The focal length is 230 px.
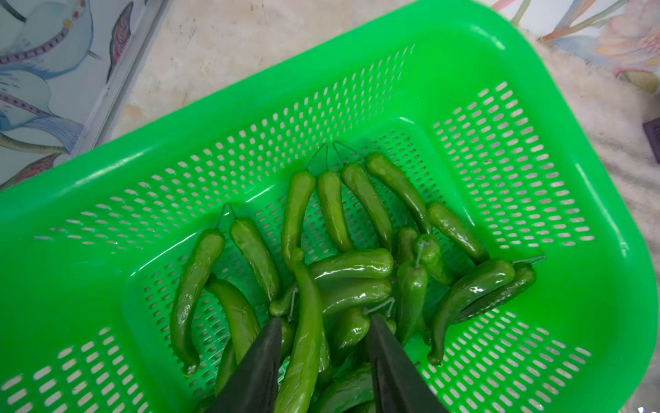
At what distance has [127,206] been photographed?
135 millimetres

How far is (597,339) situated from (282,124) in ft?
0.828

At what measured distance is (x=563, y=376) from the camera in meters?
0.153

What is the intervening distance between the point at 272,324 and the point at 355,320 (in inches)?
4.19

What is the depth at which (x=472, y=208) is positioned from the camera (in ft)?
0.742

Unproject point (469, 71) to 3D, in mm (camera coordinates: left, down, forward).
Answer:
(-109, -93, 176)

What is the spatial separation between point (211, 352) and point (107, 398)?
6.2 cm

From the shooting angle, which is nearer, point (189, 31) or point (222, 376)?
point (222, 376)

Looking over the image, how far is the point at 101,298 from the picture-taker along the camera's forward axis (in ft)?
0.541

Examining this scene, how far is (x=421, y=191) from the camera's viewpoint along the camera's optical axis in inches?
9.13

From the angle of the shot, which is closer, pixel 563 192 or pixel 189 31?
pixel 563 192

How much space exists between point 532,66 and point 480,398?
22.0cm

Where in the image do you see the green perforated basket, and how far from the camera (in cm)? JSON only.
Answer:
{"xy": [464, 71], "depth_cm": 17.9}

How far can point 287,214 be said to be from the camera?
0.189 metres

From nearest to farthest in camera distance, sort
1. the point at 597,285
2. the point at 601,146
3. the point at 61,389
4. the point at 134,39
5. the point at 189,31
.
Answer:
the point at 61,389, the point at 597,285, the point at 189,31, the point at 134,39, the point at 601,146

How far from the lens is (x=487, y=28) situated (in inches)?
6.17

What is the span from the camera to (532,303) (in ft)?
0.643

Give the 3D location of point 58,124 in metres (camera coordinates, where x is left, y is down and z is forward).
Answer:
(0.250, -0.067, 0.214)
